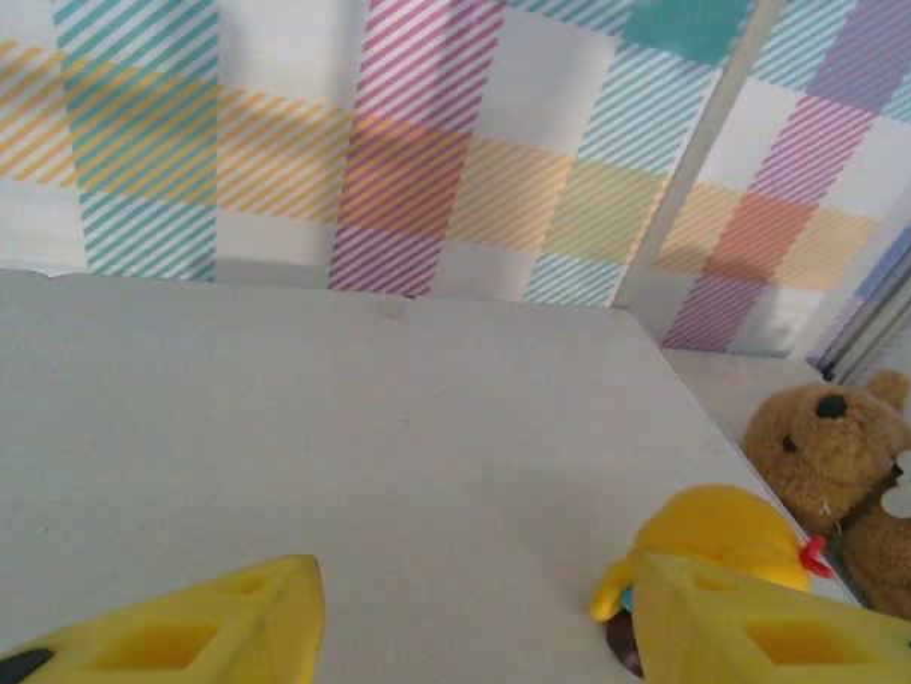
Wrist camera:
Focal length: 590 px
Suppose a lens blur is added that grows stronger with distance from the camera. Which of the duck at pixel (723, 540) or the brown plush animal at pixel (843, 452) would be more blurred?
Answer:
the brown plush animal
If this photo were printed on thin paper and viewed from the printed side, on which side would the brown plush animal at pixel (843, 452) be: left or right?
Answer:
right
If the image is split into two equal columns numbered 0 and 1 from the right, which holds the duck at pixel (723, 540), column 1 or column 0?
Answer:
column 0
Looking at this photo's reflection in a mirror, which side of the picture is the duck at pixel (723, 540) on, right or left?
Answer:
left
